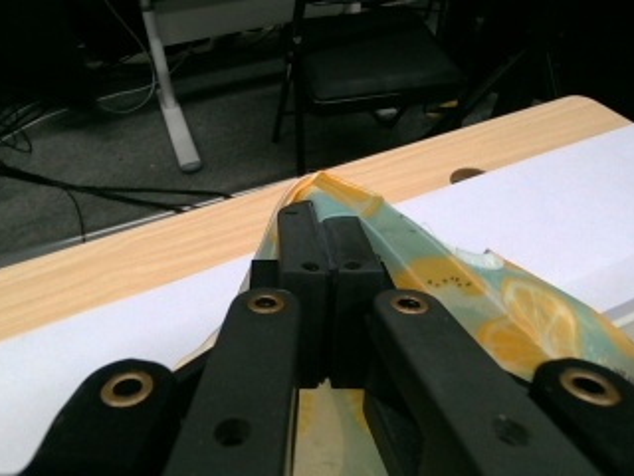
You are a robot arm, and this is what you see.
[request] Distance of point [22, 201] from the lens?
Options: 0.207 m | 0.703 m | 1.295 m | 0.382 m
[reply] 1.295 m
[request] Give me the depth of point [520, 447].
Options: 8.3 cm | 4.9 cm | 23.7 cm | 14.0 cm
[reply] 4.9 cm
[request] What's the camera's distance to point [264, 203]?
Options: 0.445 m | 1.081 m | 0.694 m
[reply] 0.445 m
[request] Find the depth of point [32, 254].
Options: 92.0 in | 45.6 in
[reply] 45.6 in
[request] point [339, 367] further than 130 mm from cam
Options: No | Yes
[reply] No
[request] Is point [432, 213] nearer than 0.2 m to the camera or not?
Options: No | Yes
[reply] No
